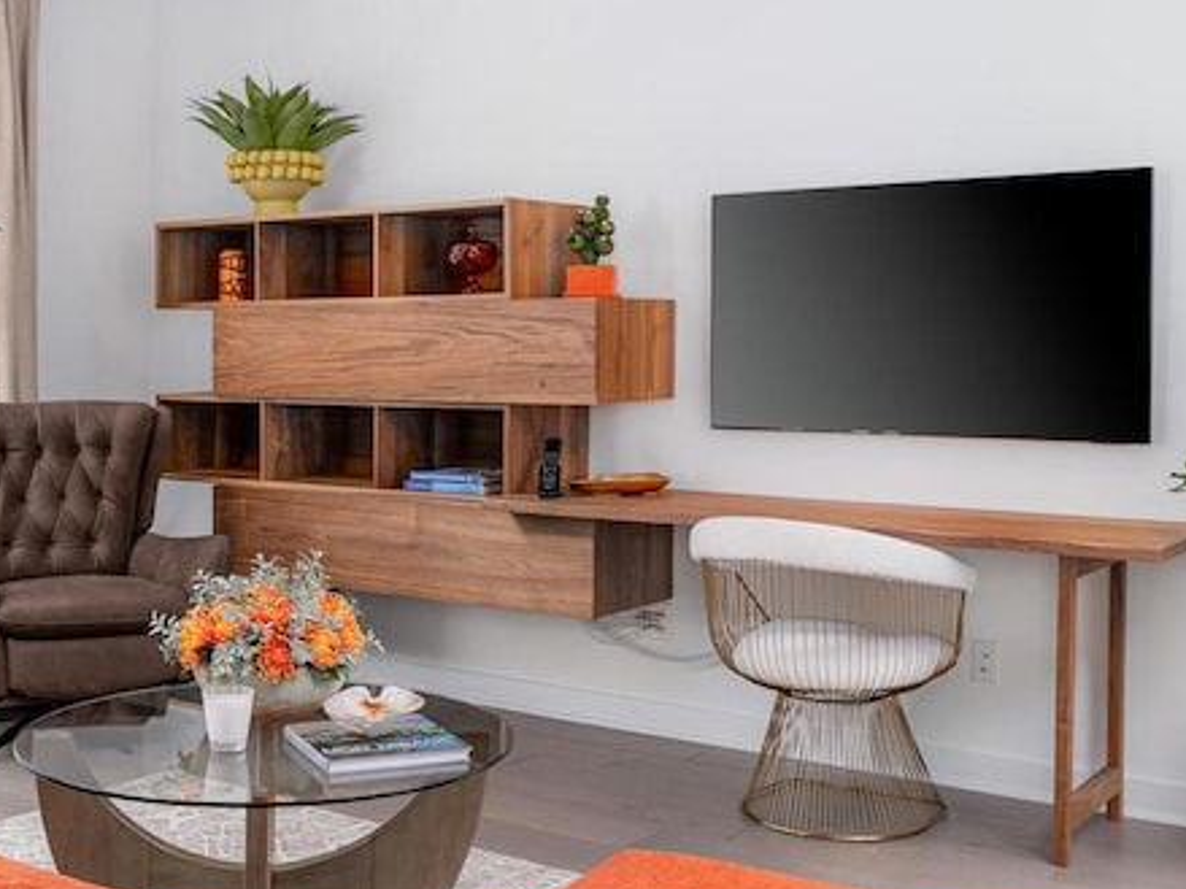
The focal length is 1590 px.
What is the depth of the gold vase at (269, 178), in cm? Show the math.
Edge pixels: (226, 174), (326, 174)
True span ~ 33.7 cm
Span in pixels = 326 - 226 = 100 px
Distance from the camera = focal length * true span / span in pixels = 1590 * 33.7 / 100 = 535.8 cm
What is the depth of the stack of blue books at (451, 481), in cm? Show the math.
Edge pixels: (402, 481), (500, 481)
True span ~ 30.1 cm
Span in pixels = 500 - 402 = 98 px
Distance from the camera = focal length * true span / span in pixels = 1590 * 30.1 / 98 = 488.4 cm
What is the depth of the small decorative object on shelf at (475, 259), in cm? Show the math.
Edge pixels: (471, 224), (471, 293)
True span ~ 22.0 cm
Span in pixels = 293 - 224 = 69 px
Distance from the camera = focal length * true span / span in pixels = 1590 * 22.0 / 69 = 507.0 cm
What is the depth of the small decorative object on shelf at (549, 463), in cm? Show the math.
Edge pixels: (550, 436), (549, 499)
True span ~ 18.4 cm
Span in pixels = sqrt((550 - 549)**2 + (499 - 436)**2) = 63 px
Distance from the camera = focal length * true span / span in pixels = 1590 * 18.4 / 63 = 464.4 cm
